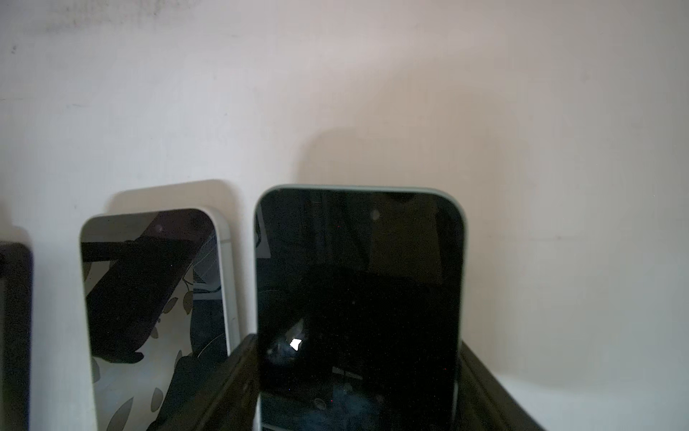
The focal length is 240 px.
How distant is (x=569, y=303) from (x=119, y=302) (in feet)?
0.627

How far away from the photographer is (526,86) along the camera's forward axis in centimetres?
9.4

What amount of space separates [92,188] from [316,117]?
117 millimetres

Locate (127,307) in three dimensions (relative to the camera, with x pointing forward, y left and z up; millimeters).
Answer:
(109, 102, -42)

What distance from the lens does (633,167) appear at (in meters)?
0.090

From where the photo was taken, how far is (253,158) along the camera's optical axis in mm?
107

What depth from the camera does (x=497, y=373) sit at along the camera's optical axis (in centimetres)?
9.7

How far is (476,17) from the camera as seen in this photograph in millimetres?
96

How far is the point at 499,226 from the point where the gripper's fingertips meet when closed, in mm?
73

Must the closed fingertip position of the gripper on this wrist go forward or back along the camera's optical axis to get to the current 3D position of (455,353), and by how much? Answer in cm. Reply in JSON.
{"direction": "back", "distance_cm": 2.6}

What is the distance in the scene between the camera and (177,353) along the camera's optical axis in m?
0.106

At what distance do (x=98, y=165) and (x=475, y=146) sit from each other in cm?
17.4

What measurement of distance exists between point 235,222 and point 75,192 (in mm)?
87

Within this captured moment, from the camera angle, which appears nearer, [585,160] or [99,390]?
[585,160]

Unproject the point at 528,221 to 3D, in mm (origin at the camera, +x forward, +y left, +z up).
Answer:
(94, -68, -5)

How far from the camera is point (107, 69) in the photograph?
11.7cm

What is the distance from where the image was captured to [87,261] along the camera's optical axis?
0.111 meters

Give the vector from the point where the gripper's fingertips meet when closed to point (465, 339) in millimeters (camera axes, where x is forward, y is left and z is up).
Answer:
(5, -47, 0)

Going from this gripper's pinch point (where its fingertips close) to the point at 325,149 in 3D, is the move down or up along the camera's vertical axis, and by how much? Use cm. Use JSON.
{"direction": "up", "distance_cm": 7.4}

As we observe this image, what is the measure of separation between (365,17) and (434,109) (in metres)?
0.047

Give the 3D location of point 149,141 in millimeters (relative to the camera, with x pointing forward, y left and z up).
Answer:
(114, 97, 30)

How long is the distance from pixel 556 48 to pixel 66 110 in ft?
0.730

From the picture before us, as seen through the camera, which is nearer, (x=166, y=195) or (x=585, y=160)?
(x=585, y=160)

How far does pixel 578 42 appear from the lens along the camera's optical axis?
92 mm
